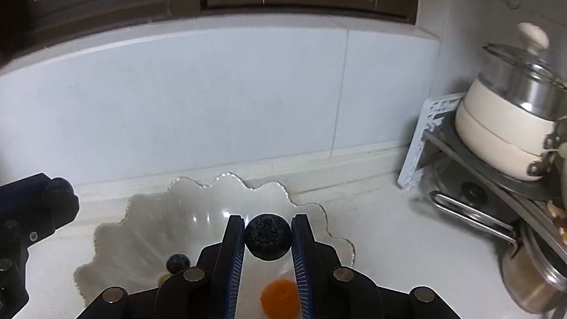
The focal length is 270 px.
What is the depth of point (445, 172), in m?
0.393
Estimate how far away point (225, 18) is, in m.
0.307
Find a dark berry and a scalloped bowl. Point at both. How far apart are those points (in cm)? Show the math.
Dark berry: at (267, 235), depth ≈ 10.9 cm
Scalloped bowl: at (186, 219), depth ≈ 32.7 cm
Difference across the image ≈ 11.6 cm
Depth difference = 32.7 − 10.9 = 21.8 cm
Distance = √(difference across the image² + depth difference²) = √(11.6² + 21.8²) = 24.7 cm
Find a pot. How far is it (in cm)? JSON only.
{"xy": [497, 119], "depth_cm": 24.0}
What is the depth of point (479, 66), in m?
0.399
